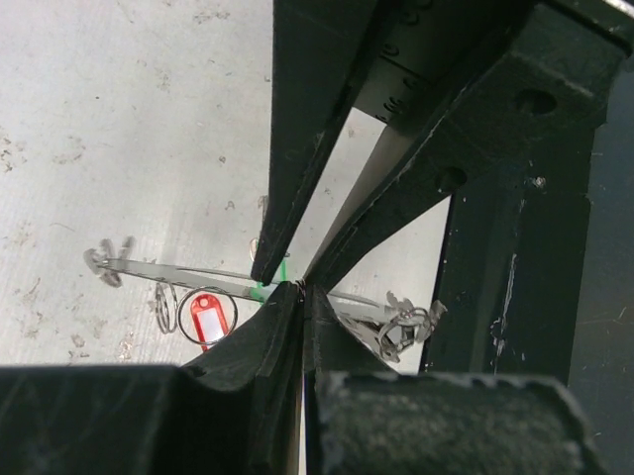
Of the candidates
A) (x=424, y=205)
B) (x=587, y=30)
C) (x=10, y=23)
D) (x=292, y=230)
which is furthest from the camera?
(x=10, y=23)

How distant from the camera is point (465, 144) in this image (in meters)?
0.103

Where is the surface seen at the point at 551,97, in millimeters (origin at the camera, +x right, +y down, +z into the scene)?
(46, -27, 83)

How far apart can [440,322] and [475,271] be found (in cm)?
5.4

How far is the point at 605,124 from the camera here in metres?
0.408

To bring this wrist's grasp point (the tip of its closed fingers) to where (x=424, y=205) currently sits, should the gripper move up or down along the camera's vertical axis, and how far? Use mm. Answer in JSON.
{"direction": "up", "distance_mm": 28}

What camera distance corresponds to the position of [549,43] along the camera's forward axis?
0.258 ft

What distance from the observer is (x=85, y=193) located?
0.317 meters

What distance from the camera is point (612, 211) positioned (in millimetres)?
398

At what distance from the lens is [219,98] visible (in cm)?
34.4

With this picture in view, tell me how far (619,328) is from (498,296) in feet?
0.409

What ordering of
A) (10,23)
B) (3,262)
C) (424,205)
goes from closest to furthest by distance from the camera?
1. (424,205)
2. (3,262)
3. (10,23)

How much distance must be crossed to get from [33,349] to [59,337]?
0.019 metres

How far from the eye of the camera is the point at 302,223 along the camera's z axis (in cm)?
34.4

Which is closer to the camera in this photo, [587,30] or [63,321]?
[587,30]

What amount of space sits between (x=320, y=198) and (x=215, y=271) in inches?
3.99

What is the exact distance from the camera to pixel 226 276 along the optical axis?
0.329 meters

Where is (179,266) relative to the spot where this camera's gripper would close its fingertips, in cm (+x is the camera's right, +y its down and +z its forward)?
(-9.9, 0.3, 17.4)

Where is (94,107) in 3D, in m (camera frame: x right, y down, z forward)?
(-0.169, -0.099, 0.326)

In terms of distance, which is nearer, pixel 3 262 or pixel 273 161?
pixel 273 161

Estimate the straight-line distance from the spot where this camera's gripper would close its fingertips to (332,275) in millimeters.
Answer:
12

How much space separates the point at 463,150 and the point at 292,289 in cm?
6.4

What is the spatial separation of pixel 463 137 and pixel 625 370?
398 mm

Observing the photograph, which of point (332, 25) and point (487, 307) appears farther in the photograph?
point (487, 307)

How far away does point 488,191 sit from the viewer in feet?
1.236

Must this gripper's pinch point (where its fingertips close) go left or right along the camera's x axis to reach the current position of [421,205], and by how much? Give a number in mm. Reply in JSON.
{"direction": "right", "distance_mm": 35}

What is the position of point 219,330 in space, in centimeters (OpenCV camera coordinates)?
(-7.4, 7.0, 32.3)
